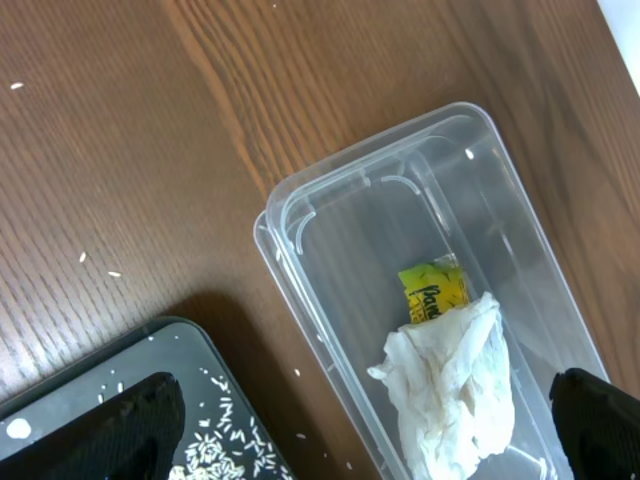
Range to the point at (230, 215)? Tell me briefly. The camera is 12.2 in from the point at (230, 215).
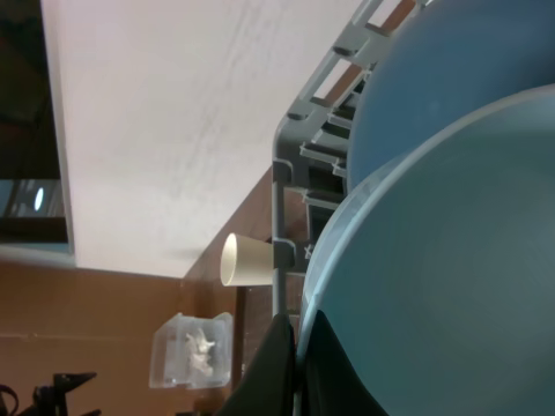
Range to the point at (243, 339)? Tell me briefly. The camera is 26.7 in from the point at (243, 339).
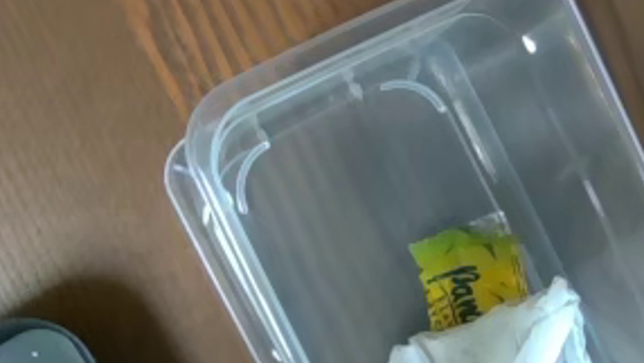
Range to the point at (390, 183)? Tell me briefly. The camera is 13.0 in from the point at (390, 183).
